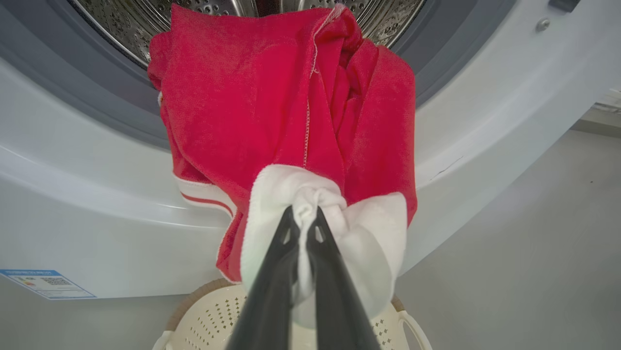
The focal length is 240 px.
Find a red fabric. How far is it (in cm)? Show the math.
Location: (234, 76)
Opposite edges: (171, 151), (414, 88)
Span in the image = sqrt((414 - 171)**2 + (151 - 88)**2) = 251 px
Actual span ~ 19.2 cm
Depth = focal length * actual span / span in the image = 240 * 19.2 / 251 = 18.4 cm
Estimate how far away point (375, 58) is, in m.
0.190
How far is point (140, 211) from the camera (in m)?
0.240
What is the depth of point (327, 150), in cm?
17.1
